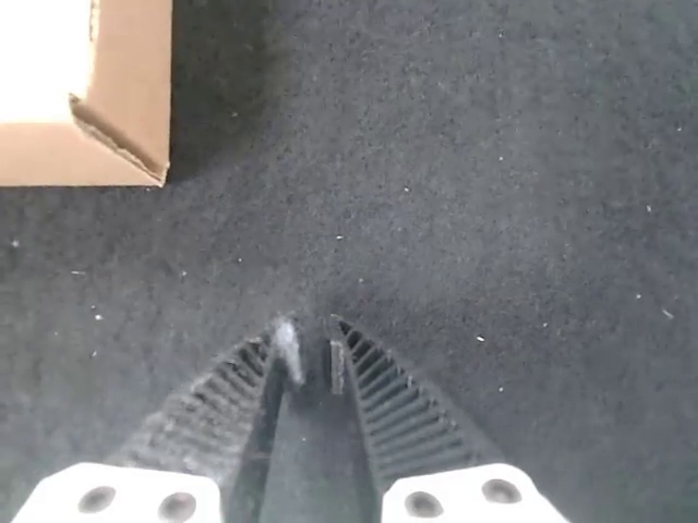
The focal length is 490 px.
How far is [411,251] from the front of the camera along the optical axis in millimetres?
143

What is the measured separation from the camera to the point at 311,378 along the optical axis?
13.1cm

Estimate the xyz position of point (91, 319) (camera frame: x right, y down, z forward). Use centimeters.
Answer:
(-7.1, 1.8, 14.1)

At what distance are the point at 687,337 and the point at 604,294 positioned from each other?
0.026 m

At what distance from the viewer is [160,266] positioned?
142 millimetres

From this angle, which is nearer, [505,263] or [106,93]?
[106,93]

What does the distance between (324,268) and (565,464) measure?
0.286 feet

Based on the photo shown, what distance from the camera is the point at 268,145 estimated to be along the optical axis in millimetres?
146

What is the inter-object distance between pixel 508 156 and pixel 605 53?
0.143ft

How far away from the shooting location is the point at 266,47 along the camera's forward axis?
149 millimetres

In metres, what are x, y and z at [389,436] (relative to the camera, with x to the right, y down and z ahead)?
(0.009, 0.033, 0.091)

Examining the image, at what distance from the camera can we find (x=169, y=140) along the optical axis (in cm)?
14.5

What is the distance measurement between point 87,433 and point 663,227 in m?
0.174

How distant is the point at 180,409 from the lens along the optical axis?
93 mm

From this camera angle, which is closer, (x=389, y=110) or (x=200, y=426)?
(x=200, y=426)

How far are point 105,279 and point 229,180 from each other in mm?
45

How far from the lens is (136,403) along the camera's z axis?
139mm

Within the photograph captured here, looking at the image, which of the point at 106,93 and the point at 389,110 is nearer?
the point at 106,93

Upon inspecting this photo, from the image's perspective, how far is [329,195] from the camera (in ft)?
0.474

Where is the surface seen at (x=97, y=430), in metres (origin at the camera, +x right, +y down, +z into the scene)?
(-0.068, 0.049, 0.139)

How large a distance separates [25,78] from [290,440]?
0.331ft
